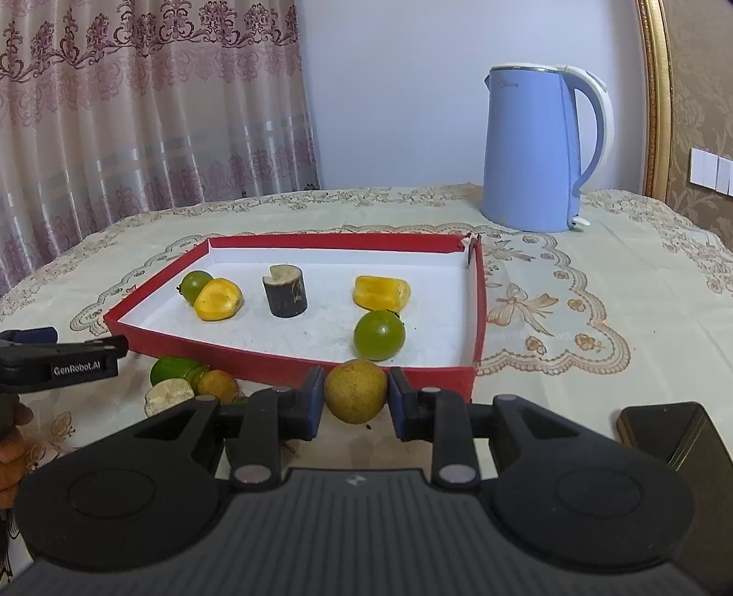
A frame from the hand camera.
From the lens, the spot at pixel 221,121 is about 103.6 centimeters away.
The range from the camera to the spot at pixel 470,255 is 33.7 centimeters.
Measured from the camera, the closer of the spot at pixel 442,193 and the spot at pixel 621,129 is the spot at pixel 442,193.
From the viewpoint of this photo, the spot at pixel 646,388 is 18.2 centimeters away.
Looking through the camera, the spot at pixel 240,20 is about 96.4 centimeters away.
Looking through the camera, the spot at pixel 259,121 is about 119.3 centimeters away.
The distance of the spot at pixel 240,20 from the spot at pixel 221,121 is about 45.5 centimeters.
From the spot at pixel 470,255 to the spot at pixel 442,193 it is 32.2 centimeters.
